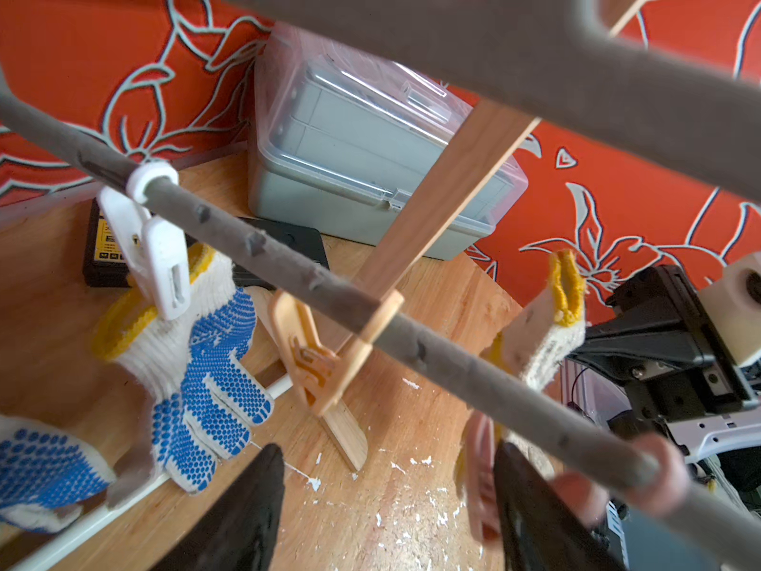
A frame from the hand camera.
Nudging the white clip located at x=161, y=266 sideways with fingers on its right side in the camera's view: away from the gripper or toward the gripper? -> Away from the gripper
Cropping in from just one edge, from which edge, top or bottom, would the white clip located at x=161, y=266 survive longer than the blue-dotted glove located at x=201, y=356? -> Bottom
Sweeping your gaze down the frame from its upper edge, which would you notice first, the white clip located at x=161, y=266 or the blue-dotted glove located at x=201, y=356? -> The white clip
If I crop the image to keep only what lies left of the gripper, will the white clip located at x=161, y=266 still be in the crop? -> Yes
